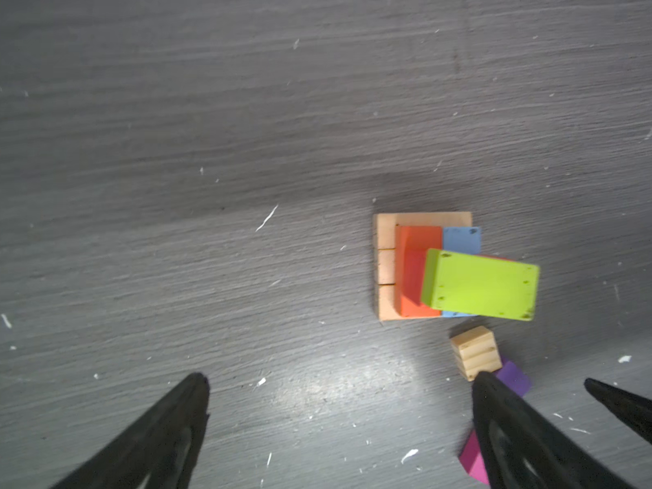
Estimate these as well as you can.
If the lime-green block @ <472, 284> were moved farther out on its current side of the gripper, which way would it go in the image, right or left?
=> Right
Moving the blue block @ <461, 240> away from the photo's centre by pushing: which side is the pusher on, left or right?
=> Left
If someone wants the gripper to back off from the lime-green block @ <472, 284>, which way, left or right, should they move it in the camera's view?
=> Left
